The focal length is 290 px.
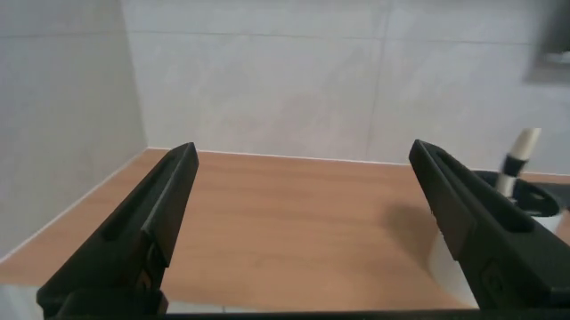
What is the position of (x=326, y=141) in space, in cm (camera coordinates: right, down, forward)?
(14.4, -7.7, 99.0)

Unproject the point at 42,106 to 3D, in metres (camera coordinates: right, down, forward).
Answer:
(-0.541, -0.130, 0.639)

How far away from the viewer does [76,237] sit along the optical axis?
63.4cm

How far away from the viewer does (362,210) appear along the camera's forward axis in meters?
0.756

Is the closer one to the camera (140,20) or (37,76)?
(37,76)

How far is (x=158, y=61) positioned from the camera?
35.71 inches

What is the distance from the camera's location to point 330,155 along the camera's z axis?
1015 mm

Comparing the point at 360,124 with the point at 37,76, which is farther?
the point at 360,124

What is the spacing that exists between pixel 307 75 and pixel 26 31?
26.38 inches

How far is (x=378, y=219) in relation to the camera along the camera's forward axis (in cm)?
72.7

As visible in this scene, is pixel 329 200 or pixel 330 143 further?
pixel 330 143

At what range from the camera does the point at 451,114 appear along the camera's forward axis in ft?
2.962

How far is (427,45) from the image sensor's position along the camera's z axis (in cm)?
81.5

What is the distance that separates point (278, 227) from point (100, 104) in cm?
61.2

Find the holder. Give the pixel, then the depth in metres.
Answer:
(534, 200), 0.455 metres

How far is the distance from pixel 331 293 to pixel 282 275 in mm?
98

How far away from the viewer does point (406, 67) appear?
848mm

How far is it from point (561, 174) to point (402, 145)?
56.7 centimetres
